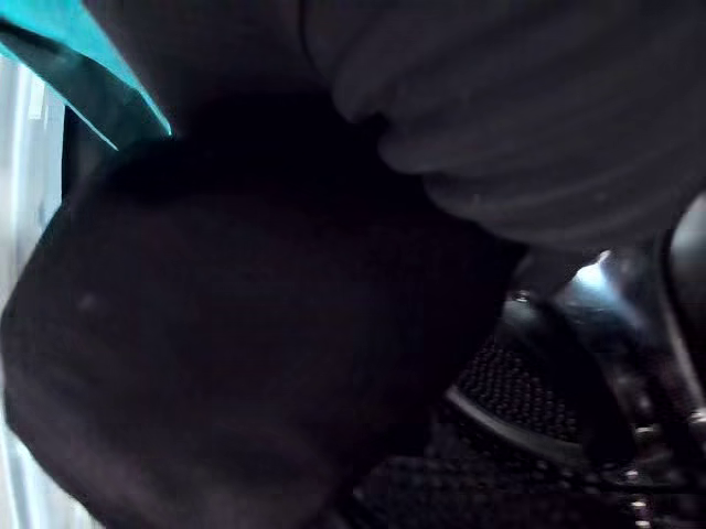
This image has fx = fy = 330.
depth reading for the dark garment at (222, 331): 6.3 centimeters
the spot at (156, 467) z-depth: 6.3 centimeters
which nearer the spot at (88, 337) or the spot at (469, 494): the spot at (88, 337)
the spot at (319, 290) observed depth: 6.4 centimeters
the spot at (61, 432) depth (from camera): 6.5 centimeters
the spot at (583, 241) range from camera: 6.9 centimeters
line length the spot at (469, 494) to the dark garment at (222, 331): 7.1 centimeters
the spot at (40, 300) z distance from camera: 6.4 centimeters
